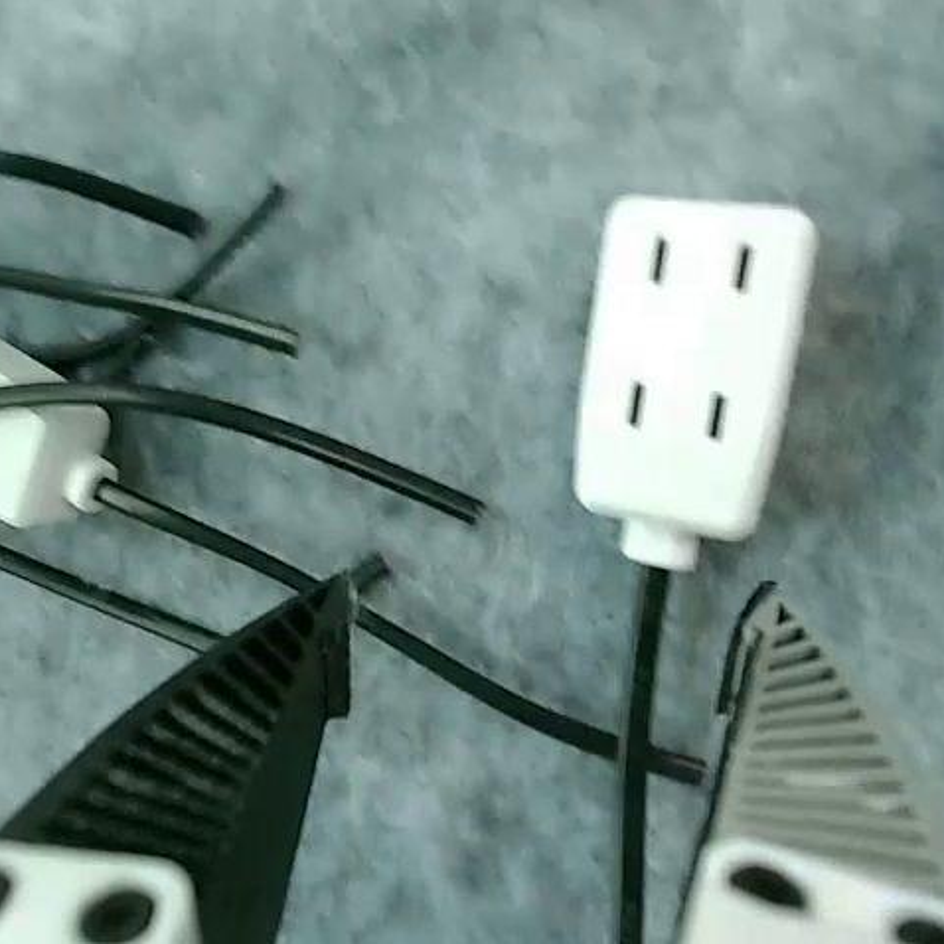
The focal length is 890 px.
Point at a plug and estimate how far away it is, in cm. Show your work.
Pixel: (702, 283)
Opposite edges: (656, 565), (716, 204)
Span in pixels = sqrt((716 - 656)^2 + (565 - 204)^2) = 366 px
Actual span: about 5.7 cm
Distance = focal length * actual span / span in pixels = 890 * 5.7 / 366 = 13.9 cm
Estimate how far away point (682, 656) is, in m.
0.16
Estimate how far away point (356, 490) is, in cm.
17.9
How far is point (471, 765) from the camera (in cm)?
17.2
